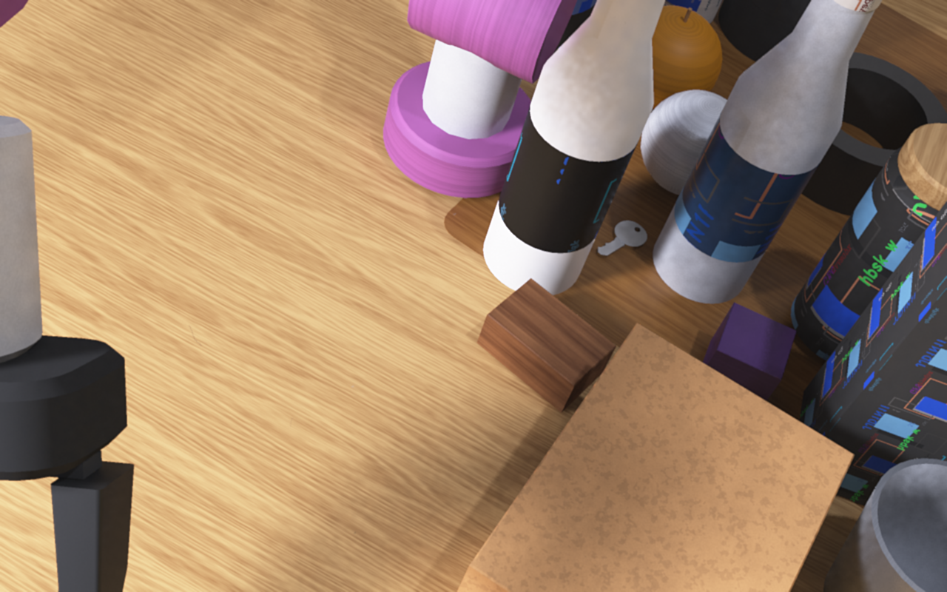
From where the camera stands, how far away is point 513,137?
76.0cm

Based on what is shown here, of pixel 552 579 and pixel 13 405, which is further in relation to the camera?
pixel 552 579

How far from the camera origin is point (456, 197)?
0.768 m

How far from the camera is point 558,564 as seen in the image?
54.0 centimetres

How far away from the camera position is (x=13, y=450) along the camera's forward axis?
35.3 cm

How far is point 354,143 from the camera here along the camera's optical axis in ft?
2.553

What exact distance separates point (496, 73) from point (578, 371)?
17.6 centimetres

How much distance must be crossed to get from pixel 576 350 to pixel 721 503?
0.136m

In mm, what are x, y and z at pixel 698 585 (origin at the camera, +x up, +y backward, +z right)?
(-126, -548, 98)

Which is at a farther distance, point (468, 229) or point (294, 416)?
point (468, 229)

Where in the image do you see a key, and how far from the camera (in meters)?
[624,238], 0.772 meters

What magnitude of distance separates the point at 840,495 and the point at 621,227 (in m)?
0.207

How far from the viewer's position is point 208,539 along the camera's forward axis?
600 mm

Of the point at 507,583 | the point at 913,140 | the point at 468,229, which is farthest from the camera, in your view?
the point at 468,229

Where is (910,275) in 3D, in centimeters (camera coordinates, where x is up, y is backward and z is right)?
(1.0, -61.5, 21.3)

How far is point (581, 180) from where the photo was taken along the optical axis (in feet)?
2.152

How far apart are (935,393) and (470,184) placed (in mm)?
291

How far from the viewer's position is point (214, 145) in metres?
0.753
